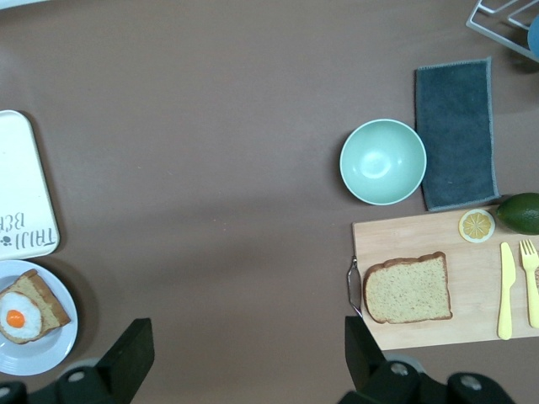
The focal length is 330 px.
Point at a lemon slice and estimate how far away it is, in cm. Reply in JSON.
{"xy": [476, 225], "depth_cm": 54.7}
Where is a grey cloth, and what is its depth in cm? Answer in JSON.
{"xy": [453, 103], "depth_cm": 53.6}
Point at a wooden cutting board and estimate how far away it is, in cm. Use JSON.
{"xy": [414, 236], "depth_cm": 55.8}
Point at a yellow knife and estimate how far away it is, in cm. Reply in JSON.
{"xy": [508, 261], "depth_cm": 55.2}
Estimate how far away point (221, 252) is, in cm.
58.7
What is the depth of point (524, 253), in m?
0.55
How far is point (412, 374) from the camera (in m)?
0.10
